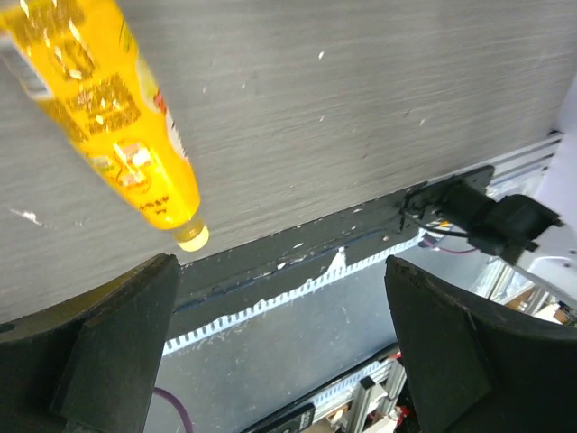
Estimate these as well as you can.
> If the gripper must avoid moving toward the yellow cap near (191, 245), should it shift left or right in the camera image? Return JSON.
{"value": "right"}
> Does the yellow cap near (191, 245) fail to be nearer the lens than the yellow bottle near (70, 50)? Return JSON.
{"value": "yes"}
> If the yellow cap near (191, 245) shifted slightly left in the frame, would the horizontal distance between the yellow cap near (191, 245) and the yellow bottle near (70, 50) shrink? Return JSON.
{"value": "yes"}
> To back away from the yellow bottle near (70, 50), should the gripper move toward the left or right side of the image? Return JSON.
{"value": "right"}
